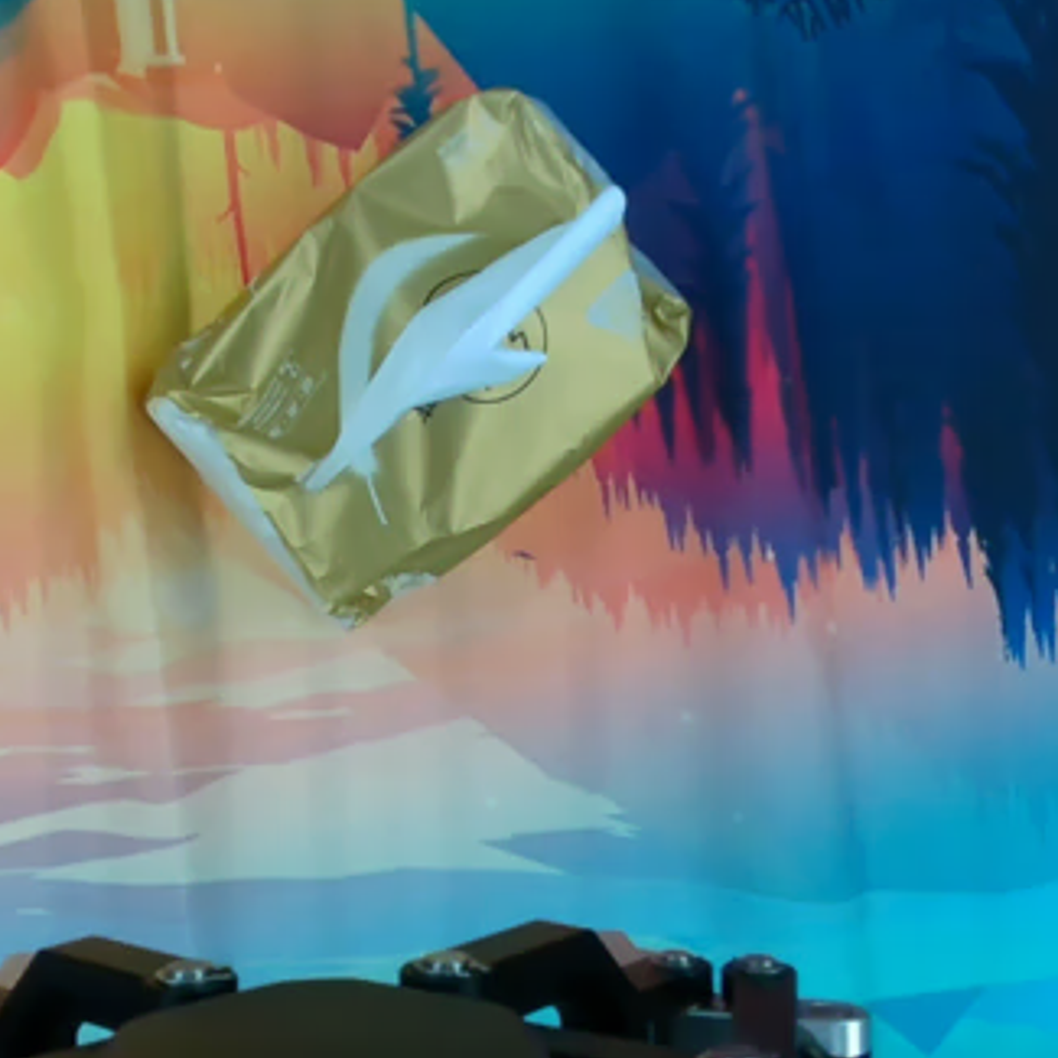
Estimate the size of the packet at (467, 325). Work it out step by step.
True size ≈ 12.8 cm
Edge pixels: (247, 526), (616, 190)
Apparent size = √((616 − 247)² + (526 − 190)²) = 499 px
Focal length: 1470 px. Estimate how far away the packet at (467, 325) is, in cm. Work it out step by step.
Distance = focal length × true size ÷ apparent size = 1470 × 12.8 ÷ 499 = 37.7 cm
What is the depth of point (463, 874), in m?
0.44
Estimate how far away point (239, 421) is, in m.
0.40
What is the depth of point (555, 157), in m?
0.39
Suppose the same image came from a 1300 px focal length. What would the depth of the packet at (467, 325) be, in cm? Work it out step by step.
Distance = focal length × true size ÷ apparent size = 1300 × 12.8 ÷ 499 = 33.3 cm
